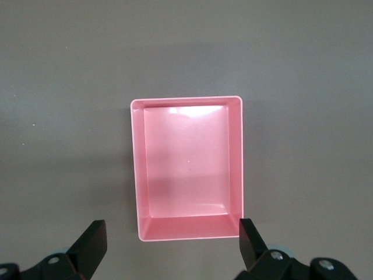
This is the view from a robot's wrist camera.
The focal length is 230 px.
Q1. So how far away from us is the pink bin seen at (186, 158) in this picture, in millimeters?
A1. roughly 594 millimeters

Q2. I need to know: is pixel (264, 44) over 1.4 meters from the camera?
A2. no

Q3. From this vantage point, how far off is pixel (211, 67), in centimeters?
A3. roughly 57 centimeters

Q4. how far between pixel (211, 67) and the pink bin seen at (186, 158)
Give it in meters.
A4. roughly 0.24 meters

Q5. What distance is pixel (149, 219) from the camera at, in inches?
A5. roughly 24 inches

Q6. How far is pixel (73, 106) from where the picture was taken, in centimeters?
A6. roughly 57 centimeters

